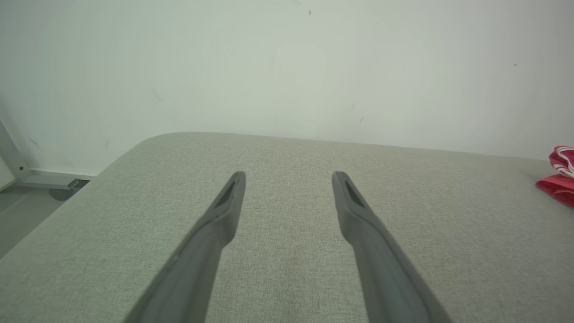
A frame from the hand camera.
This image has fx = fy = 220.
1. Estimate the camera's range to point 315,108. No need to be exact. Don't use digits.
Five hundred ninety-two millimetres.
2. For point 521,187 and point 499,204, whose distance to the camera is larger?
Point 521,187.
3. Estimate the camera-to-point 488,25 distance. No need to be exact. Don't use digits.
Four hundred ninety-nine millimetres.
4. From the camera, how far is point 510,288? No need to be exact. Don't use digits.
One hundred ninety-three millimetres.
